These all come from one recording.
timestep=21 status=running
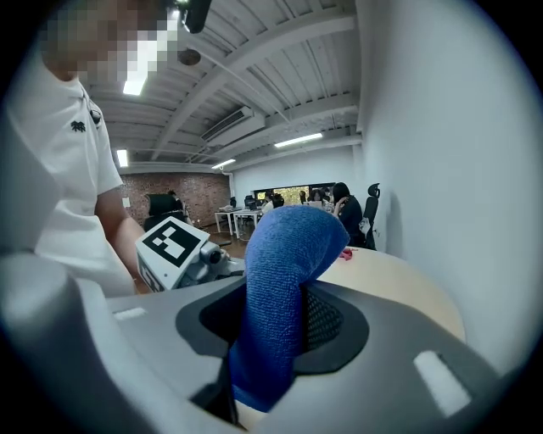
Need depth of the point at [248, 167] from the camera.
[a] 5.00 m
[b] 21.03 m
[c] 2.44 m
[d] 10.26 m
[a] 5.00 m

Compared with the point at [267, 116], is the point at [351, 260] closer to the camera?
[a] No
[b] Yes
[b] Yes

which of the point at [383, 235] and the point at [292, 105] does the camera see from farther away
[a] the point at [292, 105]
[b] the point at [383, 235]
[a] the point at [292, 105]

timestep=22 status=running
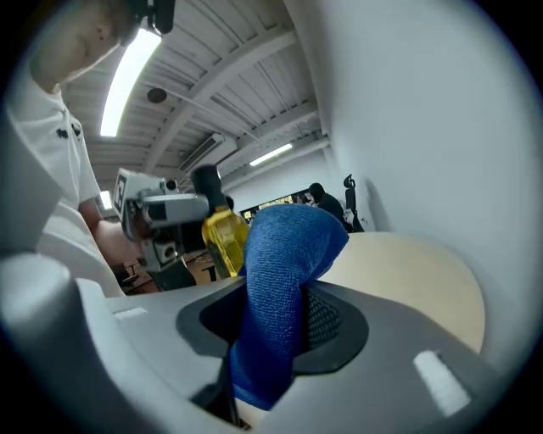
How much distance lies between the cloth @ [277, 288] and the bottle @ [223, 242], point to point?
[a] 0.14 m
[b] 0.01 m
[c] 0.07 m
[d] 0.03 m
[c] 0.07 m

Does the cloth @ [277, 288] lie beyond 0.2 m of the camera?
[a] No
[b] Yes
[a] No

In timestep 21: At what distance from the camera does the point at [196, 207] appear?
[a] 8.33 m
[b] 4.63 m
[b] 4.63 m

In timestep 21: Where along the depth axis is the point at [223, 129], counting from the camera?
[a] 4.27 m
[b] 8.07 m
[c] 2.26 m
[c] 2.26 m

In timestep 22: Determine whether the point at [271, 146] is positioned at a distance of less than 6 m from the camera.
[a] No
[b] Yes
[b] Yes

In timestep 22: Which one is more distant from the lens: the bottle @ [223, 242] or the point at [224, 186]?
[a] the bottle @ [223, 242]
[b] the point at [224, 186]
[b] the point at [224, 186]

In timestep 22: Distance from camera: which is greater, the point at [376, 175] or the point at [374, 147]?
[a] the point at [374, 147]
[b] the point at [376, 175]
[b] the point at [376, 175]

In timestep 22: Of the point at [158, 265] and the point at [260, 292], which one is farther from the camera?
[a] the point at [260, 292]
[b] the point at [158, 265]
[b] the point at [158, 265]

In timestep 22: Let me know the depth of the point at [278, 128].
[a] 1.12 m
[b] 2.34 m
[b] 2.34 m

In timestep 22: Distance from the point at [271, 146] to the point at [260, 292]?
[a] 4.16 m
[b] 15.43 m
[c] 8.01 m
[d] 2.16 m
[a] 4.16 m

